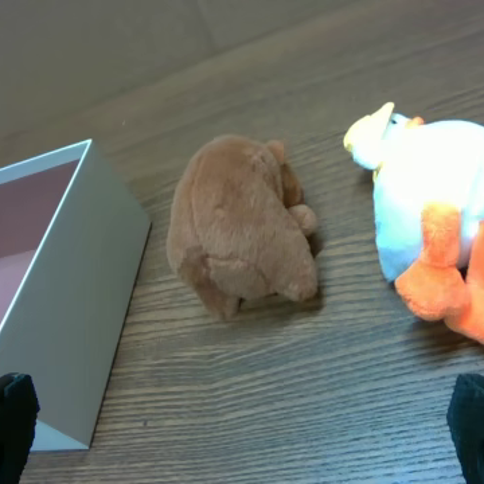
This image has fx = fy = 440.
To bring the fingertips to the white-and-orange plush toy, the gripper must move 98 millimeters to the right, 1 millimeter up and 120 millimeters forward.
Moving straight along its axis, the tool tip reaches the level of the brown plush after 137 millimeters.
